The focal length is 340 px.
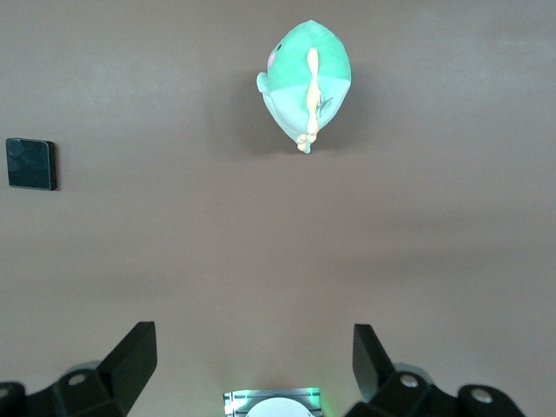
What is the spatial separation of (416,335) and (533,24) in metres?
0.568

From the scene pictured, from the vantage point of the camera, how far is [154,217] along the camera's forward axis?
0.601 m

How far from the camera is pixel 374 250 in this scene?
0.611 meters

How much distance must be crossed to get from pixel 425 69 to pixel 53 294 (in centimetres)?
77.9

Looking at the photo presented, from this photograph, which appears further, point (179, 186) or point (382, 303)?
point (382, 303)

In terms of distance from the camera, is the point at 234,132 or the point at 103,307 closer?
the point at 234,132

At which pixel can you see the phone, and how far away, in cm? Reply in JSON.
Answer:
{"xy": [31, 163], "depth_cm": 56.7}

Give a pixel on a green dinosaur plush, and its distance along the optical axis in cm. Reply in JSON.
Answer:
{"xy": [307, 82], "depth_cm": 37.9}

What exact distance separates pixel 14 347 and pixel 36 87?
0.500 meters

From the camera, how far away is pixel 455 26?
1.746 feet

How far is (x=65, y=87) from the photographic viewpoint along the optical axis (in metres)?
0.555

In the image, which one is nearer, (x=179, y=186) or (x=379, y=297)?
(x=179, y=186)

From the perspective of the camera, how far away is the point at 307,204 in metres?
0.594

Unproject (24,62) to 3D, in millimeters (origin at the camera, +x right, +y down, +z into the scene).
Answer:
(-419, -241, 547)

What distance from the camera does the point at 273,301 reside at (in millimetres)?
633

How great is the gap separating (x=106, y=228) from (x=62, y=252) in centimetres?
9.9

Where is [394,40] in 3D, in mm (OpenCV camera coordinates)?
(184, -273, 537)

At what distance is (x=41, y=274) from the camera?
62.4cm

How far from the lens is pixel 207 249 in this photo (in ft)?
2.010
